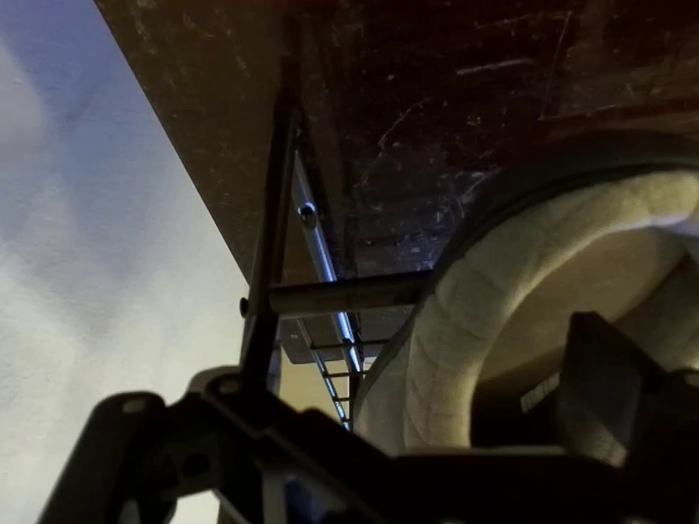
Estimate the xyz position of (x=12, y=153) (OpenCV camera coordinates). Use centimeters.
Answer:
(-34.8, -11.2, 53.7)

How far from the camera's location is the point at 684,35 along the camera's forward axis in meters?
0.294

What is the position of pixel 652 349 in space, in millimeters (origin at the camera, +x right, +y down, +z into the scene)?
(100, 29, 182)

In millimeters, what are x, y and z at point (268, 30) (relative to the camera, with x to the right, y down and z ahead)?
(-44, -124, 286)

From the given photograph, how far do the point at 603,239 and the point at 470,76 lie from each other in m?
0.187

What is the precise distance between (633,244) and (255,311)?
14.3 cm

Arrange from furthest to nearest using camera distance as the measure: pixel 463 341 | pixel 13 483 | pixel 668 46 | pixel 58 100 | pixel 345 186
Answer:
pixel 58 100 > pixel 13 483 > pixel 345 186 > pixel 668 46 > pixel 463 341

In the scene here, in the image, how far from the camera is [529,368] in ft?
0.749

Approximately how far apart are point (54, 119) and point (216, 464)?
0.626 m

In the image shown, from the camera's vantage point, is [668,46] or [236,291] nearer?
[668,46]

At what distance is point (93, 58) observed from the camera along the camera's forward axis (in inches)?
27.72

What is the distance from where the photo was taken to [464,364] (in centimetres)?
17.6

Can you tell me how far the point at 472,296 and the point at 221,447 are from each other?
0.281ft

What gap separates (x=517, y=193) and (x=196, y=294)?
876 mm

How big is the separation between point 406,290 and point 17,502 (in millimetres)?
490

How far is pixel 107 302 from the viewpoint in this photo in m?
0.680

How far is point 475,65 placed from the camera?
305mm

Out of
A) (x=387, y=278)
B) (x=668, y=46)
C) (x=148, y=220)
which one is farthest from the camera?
(x=148, y=220)

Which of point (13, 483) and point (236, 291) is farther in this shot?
point (236, 291)

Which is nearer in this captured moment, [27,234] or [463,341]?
[463,341]

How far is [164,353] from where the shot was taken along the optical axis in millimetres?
825

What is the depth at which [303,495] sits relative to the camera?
95 millimetres

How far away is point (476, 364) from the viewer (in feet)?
0.579
